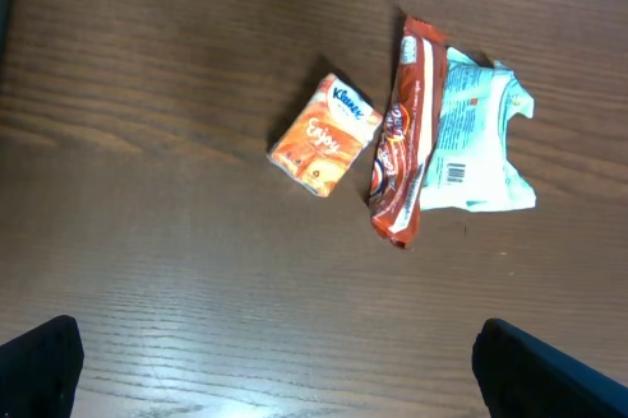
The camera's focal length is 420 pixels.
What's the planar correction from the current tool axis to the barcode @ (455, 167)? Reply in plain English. Aligning the claw with the barcode @ (455, 167) in the gripper's own frame takes 0.129 m to the right and 0.040 m down.
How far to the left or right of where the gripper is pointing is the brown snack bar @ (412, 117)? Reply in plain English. From here, 0.099 m to the right.
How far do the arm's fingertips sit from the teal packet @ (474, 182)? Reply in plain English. 0.248 m, roughly.
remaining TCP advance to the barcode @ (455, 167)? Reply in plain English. Roughly 0.205 m ahead of the tips.
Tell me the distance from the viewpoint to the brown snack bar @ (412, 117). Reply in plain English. I'd say 0.297 m.
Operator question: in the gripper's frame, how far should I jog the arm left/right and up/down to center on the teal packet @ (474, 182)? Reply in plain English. Move the gripper 0.142 m to the right and 0.049 m down.
